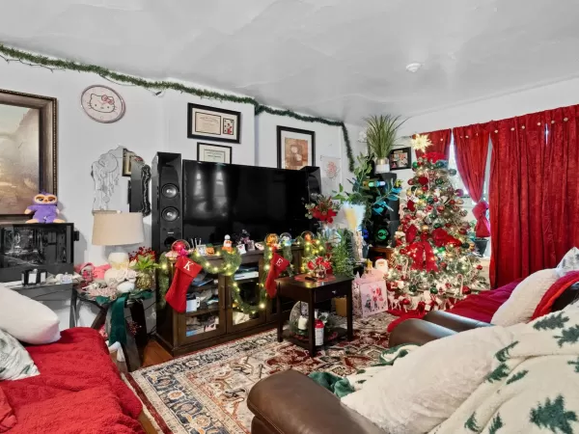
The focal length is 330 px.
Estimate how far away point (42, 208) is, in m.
2.566
